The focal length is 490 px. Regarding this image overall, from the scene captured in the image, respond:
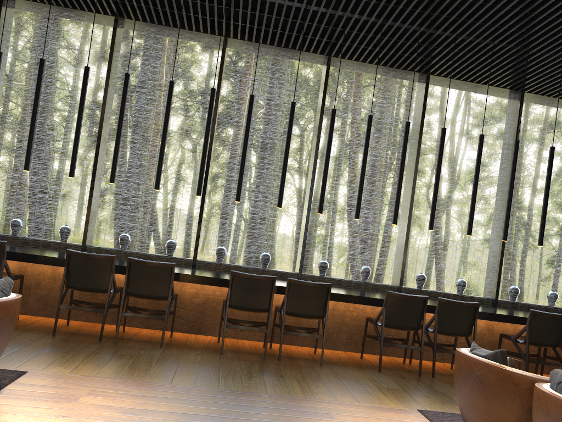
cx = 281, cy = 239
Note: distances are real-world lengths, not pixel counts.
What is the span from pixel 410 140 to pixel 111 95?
4.41 m

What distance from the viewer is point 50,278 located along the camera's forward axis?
17.7 ft

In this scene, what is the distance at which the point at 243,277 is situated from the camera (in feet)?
15.9

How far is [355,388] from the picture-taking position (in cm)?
420

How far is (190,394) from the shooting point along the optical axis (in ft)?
11.2

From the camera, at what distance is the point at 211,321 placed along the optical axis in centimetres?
559

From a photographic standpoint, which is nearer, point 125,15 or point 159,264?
point 159,264

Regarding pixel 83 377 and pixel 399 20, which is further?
pixel 399 20

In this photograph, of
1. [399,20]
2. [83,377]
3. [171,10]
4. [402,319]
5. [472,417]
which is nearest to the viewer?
[472,417]

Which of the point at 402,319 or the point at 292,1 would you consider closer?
the point at 402,319

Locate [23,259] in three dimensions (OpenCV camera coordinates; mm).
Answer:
(-2672, 205, 5039)

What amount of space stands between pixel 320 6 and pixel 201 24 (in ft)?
5.73

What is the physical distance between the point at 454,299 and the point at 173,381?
4930mm

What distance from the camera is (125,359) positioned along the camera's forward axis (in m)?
4.13

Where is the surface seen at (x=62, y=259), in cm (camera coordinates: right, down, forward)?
(-229, 21, 508)

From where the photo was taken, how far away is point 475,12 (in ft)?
17.6

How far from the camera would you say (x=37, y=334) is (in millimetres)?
4568

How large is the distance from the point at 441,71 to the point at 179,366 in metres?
5.67

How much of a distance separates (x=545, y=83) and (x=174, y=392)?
666 cm

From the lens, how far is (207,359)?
449cm

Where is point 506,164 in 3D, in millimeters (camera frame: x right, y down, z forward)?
(3411, -1138, 7356)

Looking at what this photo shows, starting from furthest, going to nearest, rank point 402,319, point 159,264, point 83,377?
1. point 402,319
2. point 159,264
3. point 83,377

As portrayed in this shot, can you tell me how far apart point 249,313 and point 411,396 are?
7.04 feet
